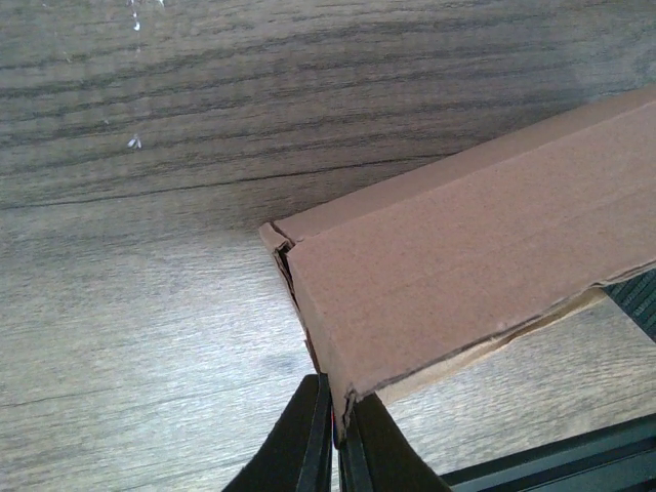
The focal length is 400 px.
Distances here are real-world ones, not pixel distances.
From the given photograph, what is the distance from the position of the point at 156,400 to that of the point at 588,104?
0.27m

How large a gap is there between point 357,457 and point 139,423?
0.17 meters

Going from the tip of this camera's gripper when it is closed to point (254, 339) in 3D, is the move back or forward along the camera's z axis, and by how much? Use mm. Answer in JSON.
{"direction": "forward", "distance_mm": 99}

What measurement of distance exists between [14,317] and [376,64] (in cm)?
19.6

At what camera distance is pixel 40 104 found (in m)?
0.16

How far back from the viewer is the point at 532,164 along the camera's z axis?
0.350 ft

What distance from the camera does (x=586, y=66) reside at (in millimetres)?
207

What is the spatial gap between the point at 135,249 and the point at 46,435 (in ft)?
0.31

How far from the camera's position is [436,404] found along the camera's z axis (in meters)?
0.22

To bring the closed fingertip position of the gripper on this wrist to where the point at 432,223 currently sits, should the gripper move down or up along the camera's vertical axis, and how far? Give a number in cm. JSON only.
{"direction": "up", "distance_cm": 4.1}

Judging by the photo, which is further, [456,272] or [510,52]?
[510,52]

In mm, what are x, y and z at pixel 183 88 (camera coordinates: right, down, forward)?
(-64, -69, 172)

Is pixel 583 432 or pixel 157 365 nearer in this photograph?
pixel 157 365

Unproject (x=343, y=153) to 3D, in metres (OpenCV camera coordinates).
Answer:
(0.005, -0.045, 0.189)

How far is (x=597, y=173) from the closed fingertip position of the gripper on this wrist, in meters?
0.09

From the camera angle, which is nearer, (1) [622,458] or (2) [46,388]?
(2) [46,388]

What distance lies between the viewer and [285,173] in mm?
185

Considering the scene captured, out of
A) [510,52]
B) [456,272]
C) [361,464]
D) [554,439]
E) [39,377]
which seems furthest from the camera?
[554,439]

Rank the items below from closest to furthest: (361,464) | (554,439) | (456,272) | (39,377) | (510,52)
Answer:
(361,464)
(456,272)
(39,377)
(510,52)
(554,439)

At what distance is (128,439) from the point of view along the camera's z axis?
189mm

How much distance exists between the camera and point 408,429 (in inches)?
8.58

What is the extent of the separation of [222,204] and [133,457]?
0.424ft

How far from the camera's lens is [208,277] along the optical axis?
0.608 feet

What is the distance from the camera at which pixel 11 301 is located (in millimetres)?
171

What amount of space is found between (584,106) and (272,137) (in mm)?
163

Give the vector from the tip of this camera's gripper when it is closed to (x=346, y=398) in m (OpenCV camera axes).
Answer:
(0.002, -0.007, -0.021)

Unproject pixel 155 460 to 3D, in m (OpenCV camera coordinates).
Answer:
(-0.086, 0.103, 0.193)
